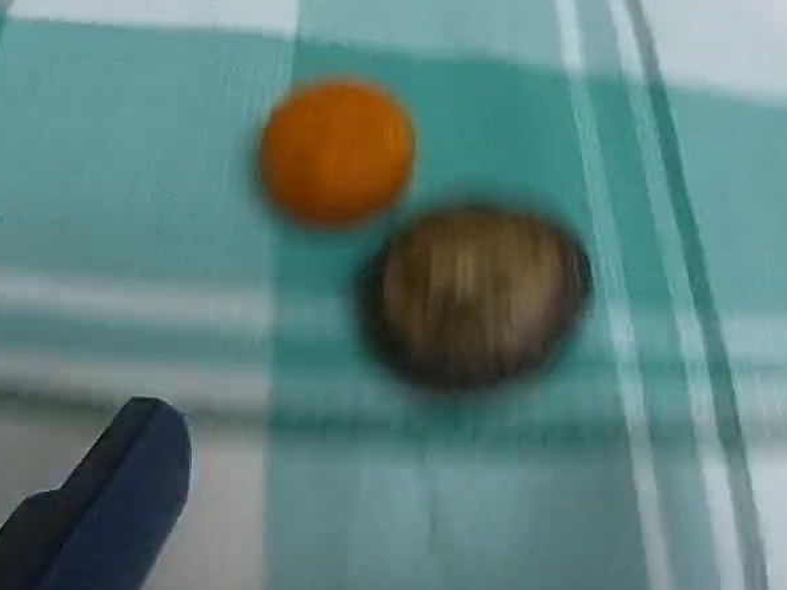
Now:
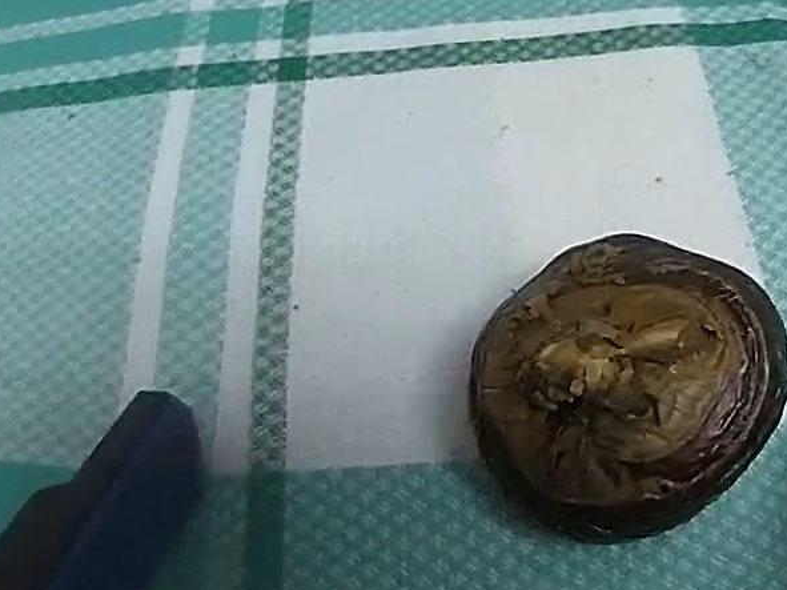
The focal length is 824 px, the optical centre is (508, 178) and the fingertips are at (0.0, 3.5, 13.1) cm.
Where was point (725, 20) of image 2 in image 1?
[313, 414]
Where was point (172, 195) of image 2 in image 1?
out of view
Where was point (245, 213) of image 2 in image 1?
out of view
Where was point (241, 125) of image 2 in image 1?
out of view
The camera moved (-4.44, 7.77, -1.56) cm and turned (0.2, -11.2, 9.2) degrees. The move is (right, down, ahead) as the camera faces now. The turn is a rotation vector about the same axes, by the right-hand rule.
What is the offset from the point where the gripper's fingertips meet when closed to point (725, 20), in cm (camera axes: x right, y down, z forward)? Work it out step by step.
Match in image 1: (313, 414)
Lens distortion: small
With the camera's turn undone = (313, 414) rotated by (-0.2, 11.2, -9.2) degrees = (516, 427)
Disparity in y = 427 - 20 = 407 px
Pixels from centre = 427 - 178 = 249 px
Depth = (focal length * move down - pixels from centre * move ahead) / disparity = (824 * 7.77 - 249 * (-1.56)) / 407 = (6402.48 - (-388.44)) / 407 = 6790.92 / 407 = 16.7 cm
Right of the camera: about 4.6 cm
Down from the camera: about -3.3 cm
From the fingertips = (right, down, depth) - fingertips = (4.6, -3.3, 16.7) - (0.0, 3.5, 13.1) = (4.6, -6.8, 3.6) cm
Between the fingers? no
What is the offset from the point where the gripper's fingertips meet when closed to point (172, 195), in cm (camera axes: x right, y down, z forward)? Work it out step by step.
Match in image 1: out of view, so can't triangulate
Depth: about 13.8 cm
Right of the camera: about -6.0 cm
Down from the camera: about 0.3 cm
From the fingertips = (right, down, depth) - fingertips = (-6.0, 0.3, 13.8) - (0.0, 3.5, 13.1) = (-6.0, -3.2, 0.7) cm
Between the fingers? no
